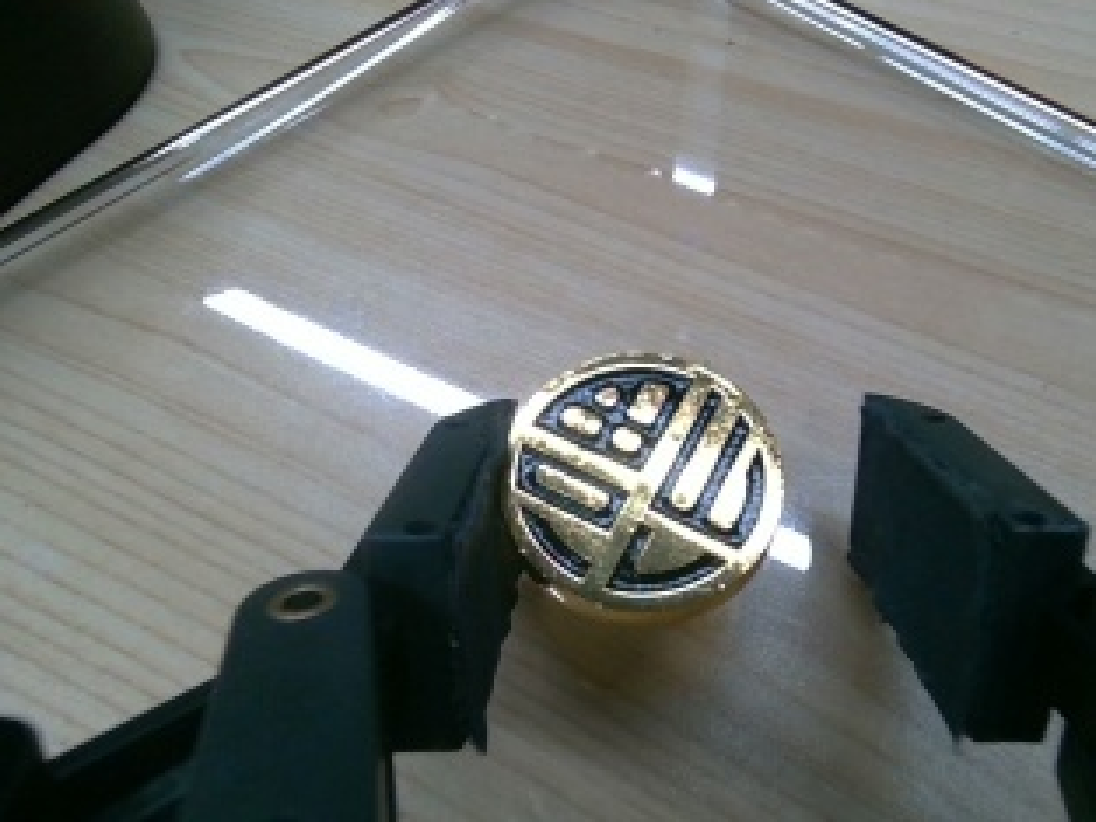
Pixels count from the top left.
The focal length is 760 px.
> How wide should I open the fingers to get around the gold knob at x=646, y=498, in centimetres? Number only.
3.0
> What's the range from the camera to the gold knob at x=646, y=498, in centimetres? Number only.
8.1
